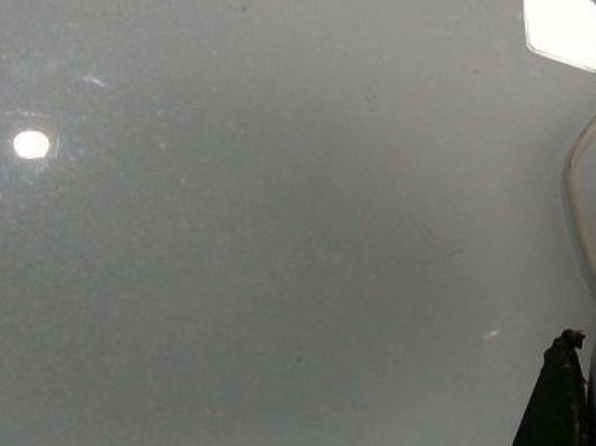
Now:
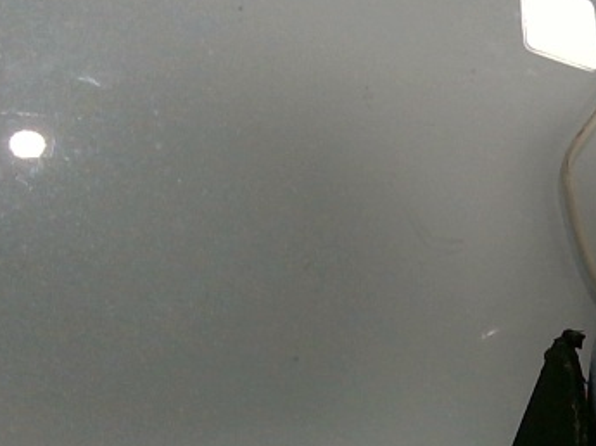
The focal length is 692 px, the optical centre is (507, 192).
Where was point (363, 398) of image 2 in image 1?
[366, 398]
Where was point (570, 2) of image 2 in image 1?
[573, 3]
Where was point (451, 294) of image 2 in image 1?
[454, 295]
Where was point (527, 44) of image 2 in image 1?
[530, 44]
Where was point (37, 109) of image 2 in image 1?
[42, 110]
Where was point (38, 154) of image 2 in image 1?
[43, 154]
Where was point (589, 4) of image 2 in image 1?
[592, 5]
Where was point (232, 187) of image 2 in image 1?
[235, 187]
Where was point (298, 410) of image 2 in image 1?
[300, 410]
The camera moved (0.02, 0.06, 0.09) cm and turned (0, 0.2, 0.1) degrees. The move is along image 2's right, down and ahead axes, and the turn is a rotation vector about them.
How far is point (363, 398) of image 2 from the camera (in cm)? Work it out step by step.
Match in image 1: (366, 398)
Lens distortion: small
Without the rotation = (366, 398) rotated by (0, -0.2, -0.1) degrees = (364, 398)
Parallax in x = 364 - 363 = 1 px, too small to triangulate
Depth ≈ 35.0 cm
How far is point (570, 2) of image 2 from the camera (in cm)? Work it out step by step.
Match in image 1: (573, 3)
Lens distortion: small
Without the rotation = (573, 3) rotated by (0, -0.2, -0.1) degrees = (570, 3)
Parallax in y = 3 - 2 = 1 px, too small to triangulate
Depth ≈ 58.3 cm
